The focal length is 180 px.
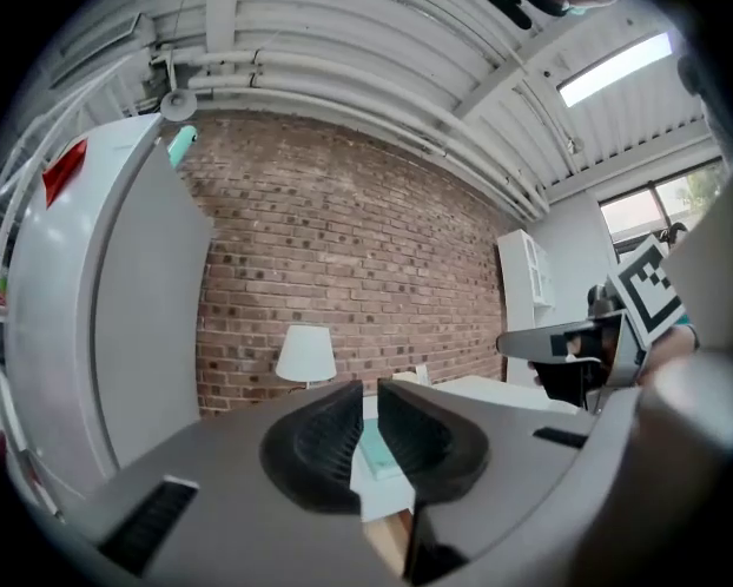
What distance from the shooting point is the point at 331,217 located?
0.860 metres

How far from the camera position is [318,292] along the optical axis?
0.787 metres

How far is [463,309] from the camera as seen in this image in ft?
3.736

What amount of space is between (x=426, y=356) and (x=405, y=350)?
150mm

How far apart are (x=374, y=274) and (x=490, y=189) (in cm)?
176.5

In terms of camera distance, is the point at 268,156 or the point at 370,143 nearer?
the point at 268,156

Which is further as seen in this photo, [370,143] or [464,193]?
[464,193]

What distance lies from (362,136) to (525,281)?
1.659 m

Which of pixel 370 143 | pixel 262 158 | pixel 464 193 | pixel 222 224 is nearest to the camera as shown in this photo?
pixel 222 224

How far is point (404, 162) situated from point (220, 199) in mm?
1222

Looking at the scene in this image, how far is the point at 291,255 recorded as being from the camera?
0.762 metres

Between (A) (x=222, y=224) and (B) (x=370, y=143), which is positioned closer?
(A) (x=222, y=224)

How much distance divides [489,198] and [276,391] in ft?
8.186

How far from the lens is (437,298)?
41.48 inches

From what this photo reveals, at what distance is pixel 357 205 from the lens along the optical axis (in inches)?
36.48

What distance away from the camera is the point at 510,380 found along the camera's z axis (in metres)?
1.164

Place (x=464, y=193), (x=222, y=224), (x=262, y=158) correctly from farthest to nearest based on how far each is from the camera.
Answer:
(x=464, y=193) > (x=262, y=158) > (x=222, y=224)

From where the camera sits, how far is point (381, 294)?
0.909 m

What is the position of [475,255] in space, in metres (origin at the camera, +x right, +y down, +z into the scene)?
(0.881, -0.312, 1.288)

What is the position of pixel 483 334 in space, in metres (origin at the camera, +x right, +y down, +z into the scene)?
(0.902, 0.312, 1.201)

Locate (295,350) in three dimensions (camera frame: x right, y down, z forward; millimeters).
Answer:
(-217, 174, 504)

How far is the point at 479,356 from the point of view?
114.8 centimetres

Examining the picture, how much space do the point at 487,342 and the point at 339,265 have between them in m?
1.246
